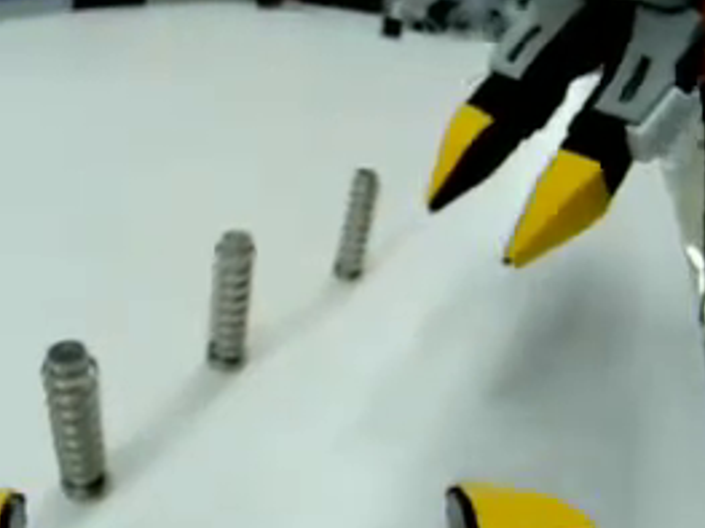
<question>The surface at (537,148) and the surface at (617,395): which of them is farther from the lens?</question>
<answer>the surface at (537,148)</answer>
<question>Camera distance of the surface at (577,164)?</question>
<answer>197 millimetres</answer>
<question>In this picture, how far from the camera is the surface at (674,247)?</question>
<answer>438 millimetres</answer>
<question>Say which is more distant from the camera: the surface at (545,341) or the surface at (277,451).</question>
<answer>the surface at (545,341)</answer>
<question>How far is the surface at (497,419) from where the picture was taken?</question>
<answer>228 millimetres</answer>
